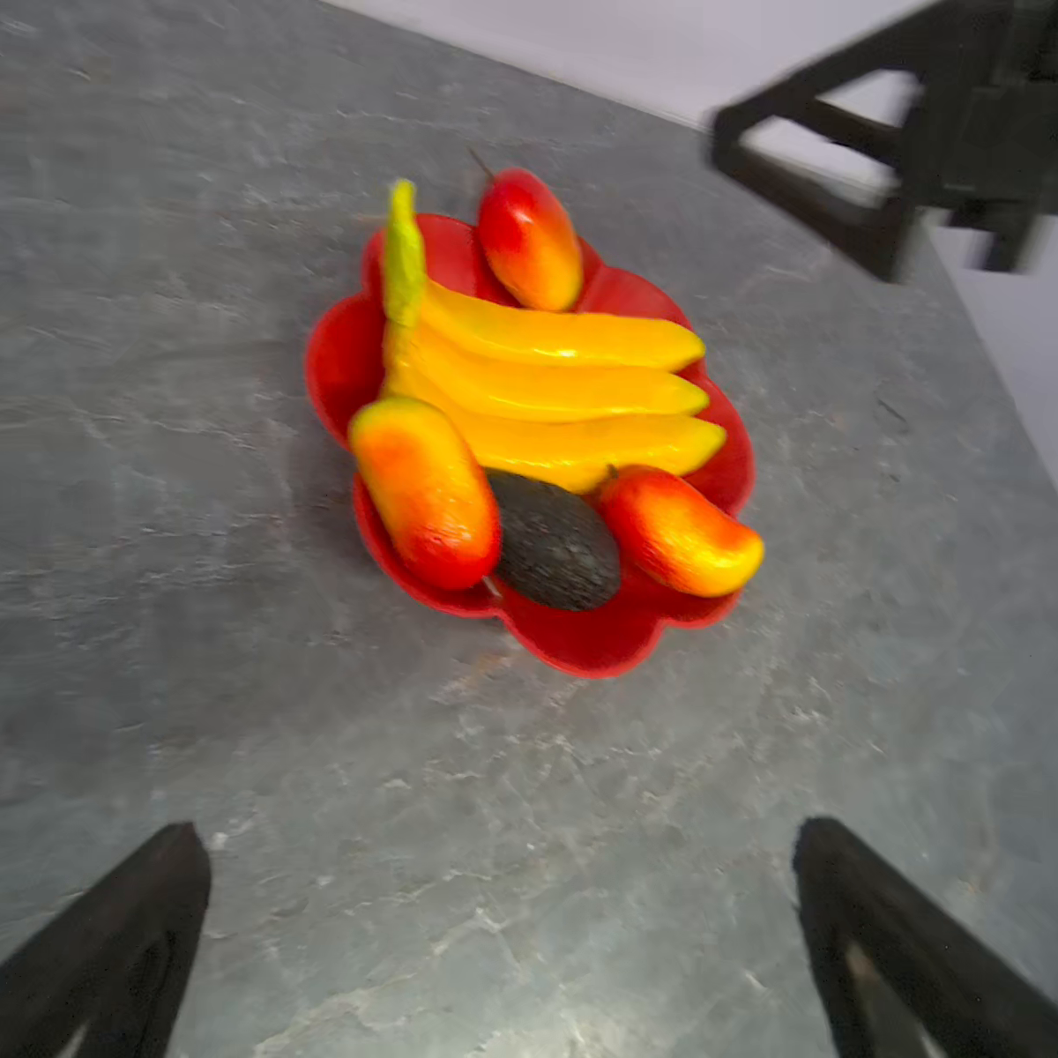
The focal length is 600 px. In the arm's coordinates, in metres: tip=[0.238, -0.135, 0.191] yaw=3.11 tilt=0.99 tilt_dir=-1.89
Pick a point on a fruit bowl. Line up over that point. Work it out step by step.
Fruit bowl: pixel (592, 644)
Where the gripper would land: (305, 850)
Error right in the image ≈ 0.114 m
Error up in the image ≈ 0.078 m
Image right, in the arm's axes = (cos(yaw), sin(yaw)) = (cos(3.11), sin(3.11)) = (-1.000, 0.032)
Image up, in the arm's axes = (-sin(yaw), cos(yaw)) = (-0.032, -1.000)
Move = error right × image right + error up × image up = 0.114 × (-1.000, 0.032) + 0.078 × (-0.032, -1.000) = (-0.116, -0.074) m
Target = tip + move = (0.238, -0.135) + (-0.116, -0.074) = (0.122, -0.209) m
Distance to move = √((-0.116)² + (-0.074)²) = 0.138 m
Lined up before moving (within 0.02 m)? 0.138 ≥ 0.02, so no
